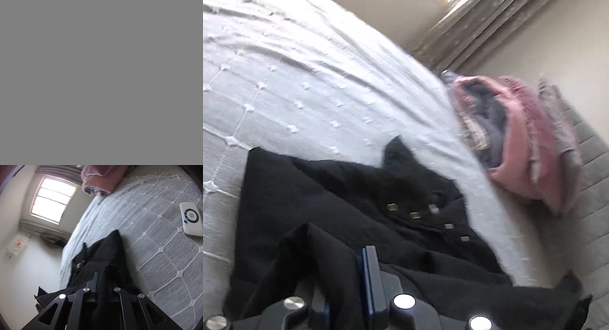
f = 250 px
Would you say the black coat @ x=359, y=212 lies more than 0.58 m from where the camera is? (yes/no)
No.
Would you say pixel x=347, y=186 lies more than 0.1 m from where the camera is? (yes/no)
Yes.
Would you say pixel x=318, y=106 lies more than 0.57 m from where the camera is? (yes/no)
No.
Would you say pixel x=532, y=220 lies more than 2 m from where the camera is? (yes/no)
No.
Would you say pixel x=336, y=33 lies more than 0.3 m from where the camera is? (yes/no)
Yes.
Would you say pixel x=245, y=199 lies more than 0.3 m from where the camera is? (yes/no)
No.
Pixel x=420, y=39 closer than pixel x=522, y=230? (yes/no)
No.
